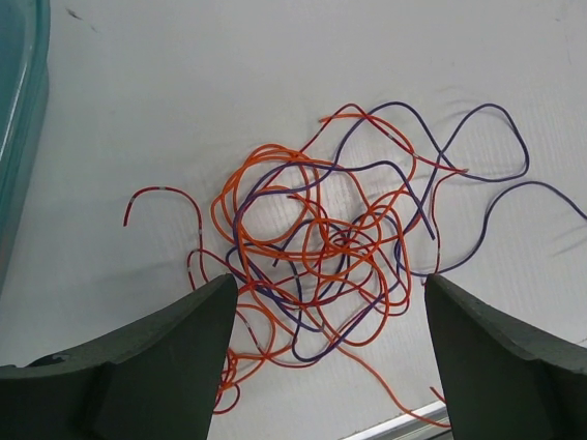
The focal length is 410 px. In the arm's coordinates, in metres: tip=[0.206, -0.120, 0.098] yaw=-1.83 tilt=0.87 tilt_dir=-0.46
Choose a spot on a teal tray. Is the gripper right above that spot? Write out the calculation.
Teal tray: at (24, 0)
Going straight down, the gripper lands at: (281, 266)
Offset right in the picture ≈ -0.093 m
Offset up in the picture ≈ 0.097 m
Picture right, in the arm's axes = (cos(yaw), sin(yaw)) = (cos(-1.83), sin(-1.83)) = (-0.256, -0.967)
Picture up, in the arm's axes = (-sin(yaw), cos(yaw)) = (0.967, -0.256)
Move = offset right × picture right + offset up × picture up = -0.093 × (-0.256, -0.967) + 0.097 × (0.967, -0.256) = (0.118, 0.065) m
Target = tip + move = (0.206, -0.120) + (0.118, 0.065) = (0.324, -0.055) m
Distance to move = √(0.118² + 0.065²) = 0.135 m
Lined up (within 0.02 m)? 0.135 ≥ 0.02, so no
